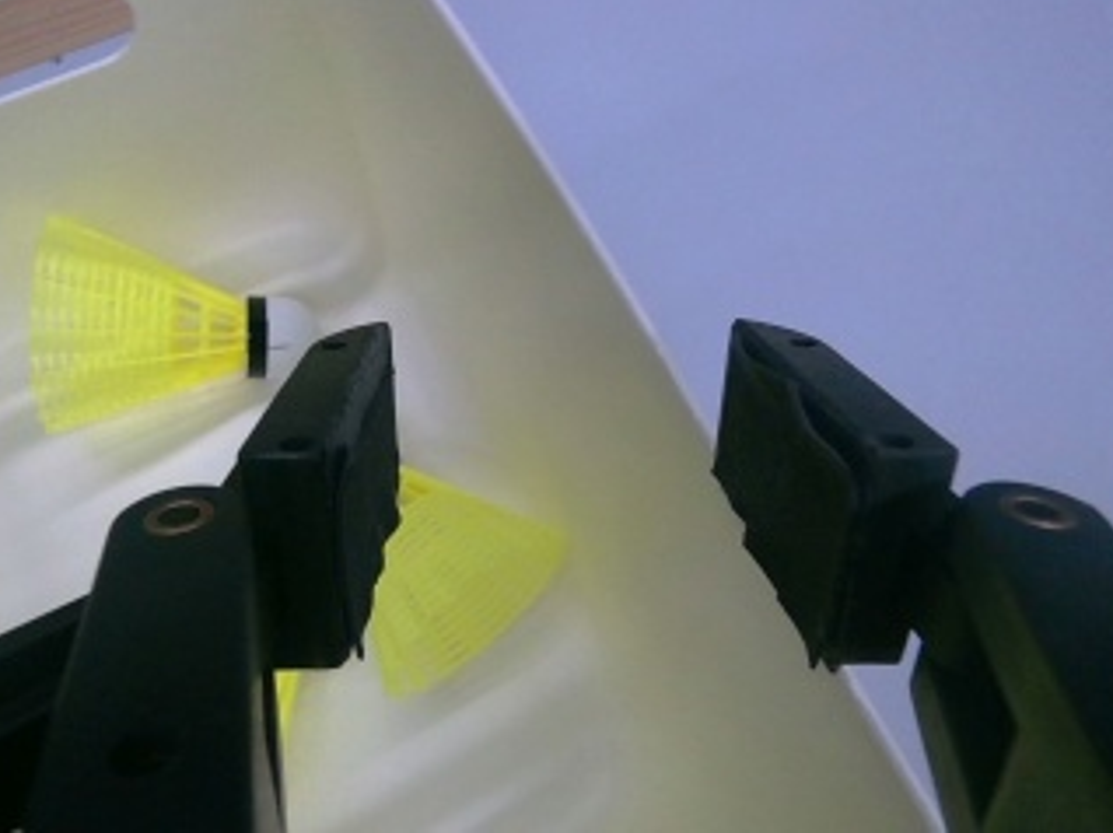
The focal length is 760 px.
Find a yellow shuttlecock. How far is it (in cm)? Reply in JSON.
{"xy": [474, 561], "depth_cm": 24.5}
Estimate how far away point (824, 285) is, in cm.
29.5
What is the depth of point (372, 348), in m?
0.10
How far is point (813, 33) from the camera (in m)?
0.33
